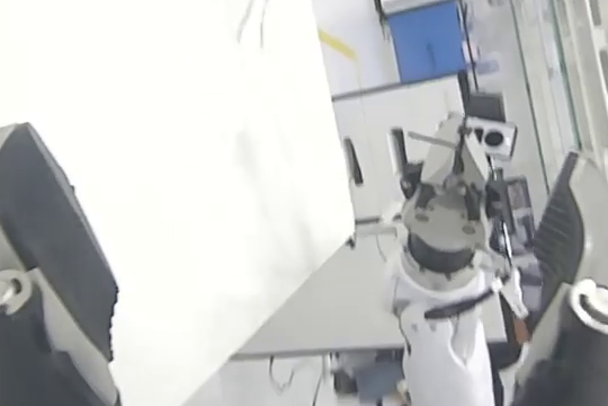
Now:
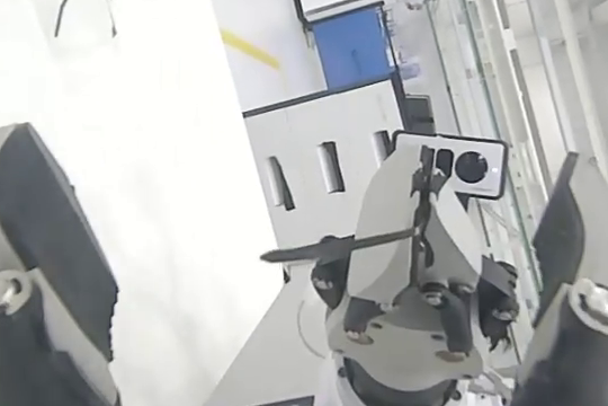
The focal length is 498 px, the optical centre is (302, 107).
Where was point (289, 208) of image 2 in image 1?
[359, 183]
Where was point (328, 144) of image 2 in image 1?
[396, 131]
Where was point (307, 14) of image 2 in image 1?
[385, 6]
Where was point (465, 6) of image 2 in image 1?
[552, 2]
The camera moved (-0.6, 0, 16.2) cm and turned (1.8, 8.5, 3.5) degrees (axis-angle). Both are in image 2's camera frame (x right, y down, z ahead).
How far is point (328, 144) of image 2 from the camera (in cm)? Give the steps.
Match in image 1: (396, 131)
Lens distortion: small
Without the rotation = (396, 131) rotated by (-1.8, -8.5, -3.5) degrees = (323, 143)
Disparity in x = 323 − 328 = -5 px, too small to triangulate
Depth ≈ 107.0 cm
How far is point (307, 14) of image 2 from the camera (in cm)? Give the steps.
Match in image 1: (385, 6)
Lens distortion: small
Without the rotation = (385, 6) rotated by (-1.8, -8.5, -3.5) degrees = (304, 21)
Disparity in y = 21 − 14 = 7 px, too small to triangulate
Depth ≈ 367.4 cm
